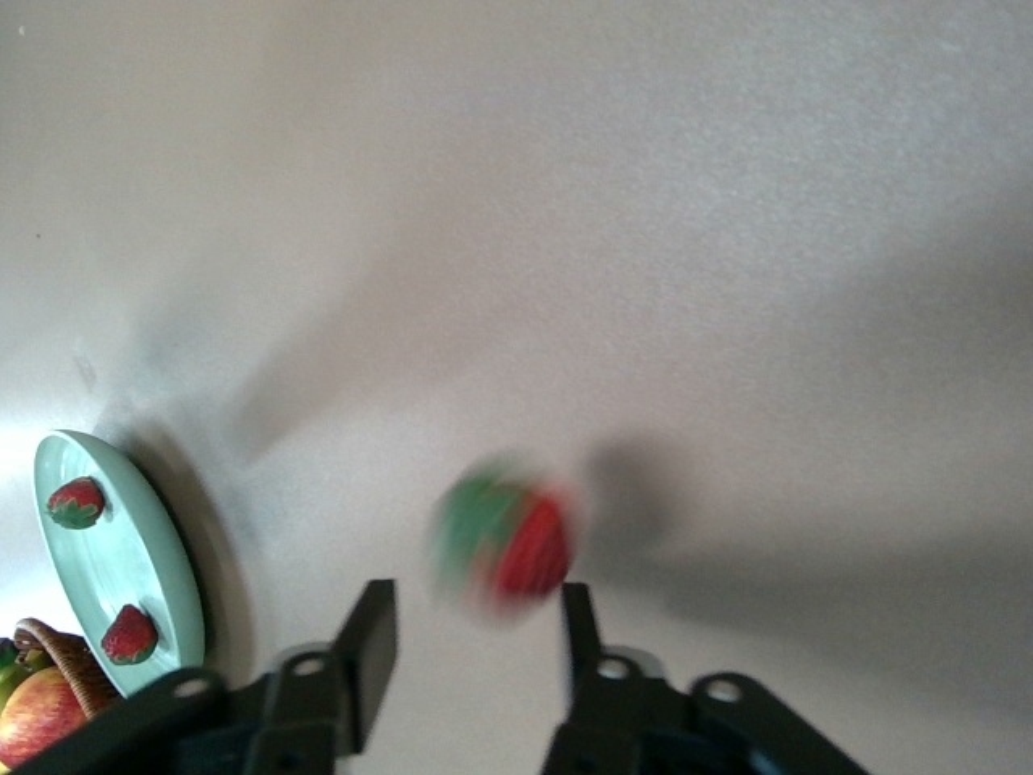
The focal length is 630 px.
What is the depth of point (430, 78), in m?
0.177
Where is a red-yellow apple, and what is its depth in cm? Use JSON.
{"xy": [42, 712], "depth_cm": 45.2}
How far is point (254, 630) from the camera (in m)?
0.343
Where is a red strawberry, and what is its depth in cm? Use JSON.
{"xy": [509, 559], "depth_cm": 15.4}
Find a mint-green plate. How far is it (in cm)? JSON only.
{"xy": [112, 557], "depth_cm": 45.9}
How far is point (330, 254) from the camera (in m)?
0.223
